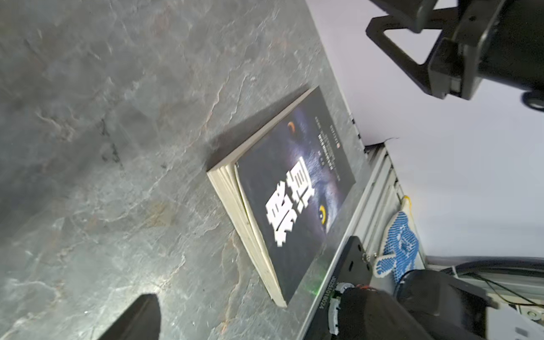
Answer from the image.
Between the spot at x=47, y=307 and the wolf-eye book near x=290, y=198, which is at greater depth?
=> Looks like the wolf-eye book near x=290, y=198.
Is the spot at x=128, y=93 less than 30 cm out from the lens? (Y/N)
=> Y
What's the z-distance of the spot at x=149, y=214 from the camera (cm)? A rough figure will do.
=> About 20 cm.
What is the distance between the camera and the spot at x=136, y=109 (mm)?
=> I'd say 203 mm.
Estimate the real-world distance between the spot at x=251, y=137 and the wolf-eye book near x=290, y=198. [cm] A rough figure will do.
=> About 7 cm apart.
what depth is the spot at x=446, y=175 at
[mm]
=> It's roughly 530 mm from the lens.
